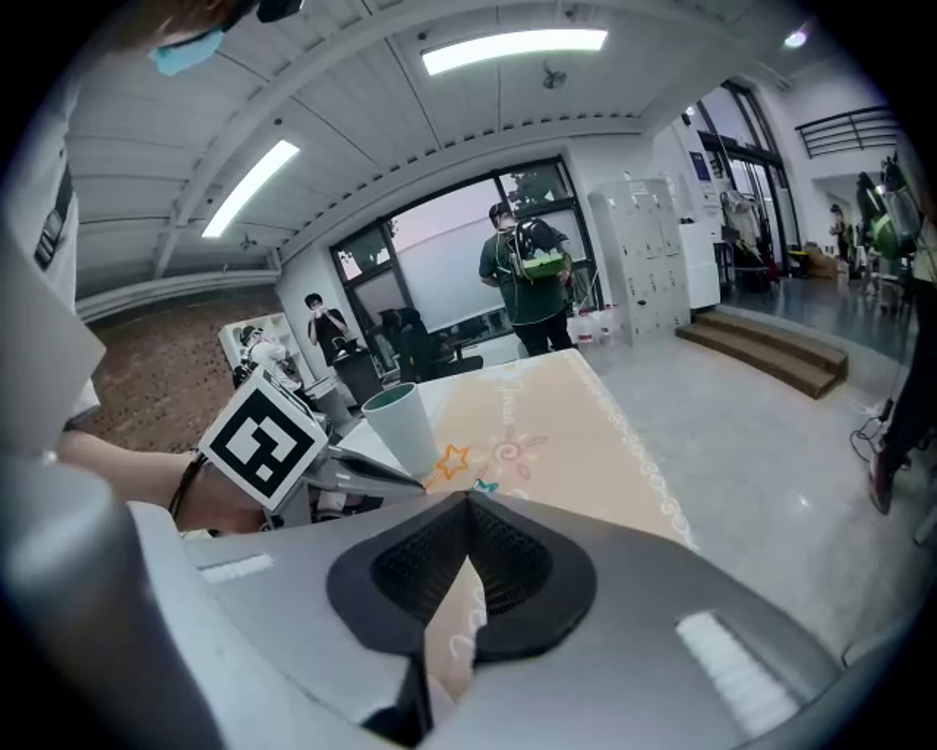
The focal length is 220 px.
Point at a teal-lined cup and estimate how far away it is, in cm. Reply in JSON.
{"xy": [398, 421], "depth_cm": 26.3}
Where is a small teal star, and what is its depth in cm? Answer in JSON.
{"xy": [480, 484], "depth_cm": 25.9}
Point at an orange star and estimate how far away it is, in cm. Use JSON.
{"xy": [451, 462], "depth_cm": 31.9}
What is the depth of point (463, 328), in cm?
313.1
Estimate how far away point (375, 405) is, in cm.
31.0
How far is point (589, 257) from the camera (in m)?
2.451
